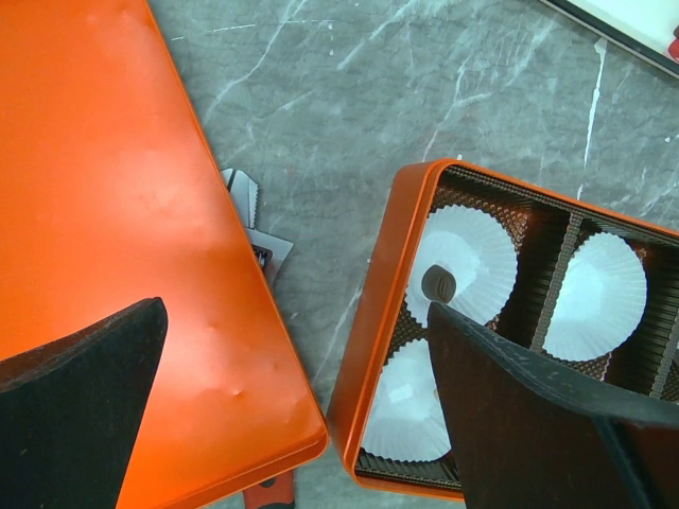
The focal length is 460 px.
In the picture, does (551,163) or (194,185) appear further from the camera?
(551,163)

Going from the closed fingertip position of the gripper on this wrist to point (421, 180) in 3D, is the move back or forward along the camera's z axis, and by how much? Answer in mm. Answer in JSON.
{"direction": "forward", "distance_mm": 119}

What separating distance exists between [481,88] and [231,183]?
7.23 inches

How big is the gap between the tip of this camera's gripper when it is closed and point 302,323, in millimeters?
163

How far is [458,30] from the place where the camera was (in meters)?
0.313

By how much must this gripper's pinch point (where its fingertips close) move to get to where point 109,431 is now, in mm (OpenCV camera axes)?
(-40, 24, -42)

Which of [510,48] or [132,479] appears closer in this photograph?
[132,479]

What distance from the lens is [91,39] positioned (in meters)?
0.253

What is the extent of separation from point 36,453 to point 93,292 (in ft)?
0.697

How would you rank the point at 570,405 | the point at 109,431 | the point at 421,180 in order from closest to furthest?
the point at 570,405 < the point at 109,431 < the point at 421,180

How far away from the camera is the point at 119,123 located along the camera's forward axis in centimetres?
26.1

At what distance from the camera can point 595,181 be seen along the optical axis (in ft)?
1.157

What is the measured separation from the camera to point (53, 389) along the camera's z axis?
0.271 ft

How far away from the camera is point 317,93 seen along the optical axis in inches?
11.58

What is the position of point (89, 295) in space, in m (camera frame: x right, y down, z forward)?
(-0.151, 0.025, 0.267)

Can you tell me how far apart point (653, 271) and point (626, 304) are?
3.3 centimetres

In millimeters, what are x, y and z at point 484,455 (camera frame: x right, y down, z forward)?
(31, 44, 101)

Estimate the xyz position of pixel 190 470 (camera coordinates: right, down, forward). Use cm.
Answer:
(-9.6, 13.9, 28.8)

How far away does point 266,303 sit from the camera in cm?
28.9

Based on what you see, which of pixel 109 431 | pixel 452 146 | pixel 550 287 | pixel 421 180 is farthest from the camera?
pixel 452 146

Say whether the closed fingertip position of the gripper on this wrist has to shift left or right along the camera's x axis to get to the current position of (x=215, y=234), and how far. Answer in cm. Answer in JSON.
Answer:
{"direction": "left", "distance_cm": 6.2}

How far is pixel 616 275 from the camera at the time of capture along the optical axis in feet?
1.124

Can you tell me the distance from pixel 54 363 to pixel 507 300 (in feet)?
0.984

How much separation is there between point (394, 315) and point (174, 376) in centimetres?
14.2

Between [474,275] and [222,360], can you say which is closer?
[222,360]

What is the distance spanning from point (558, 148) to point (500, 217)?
0.073 metres

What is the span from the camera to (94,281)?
267mm
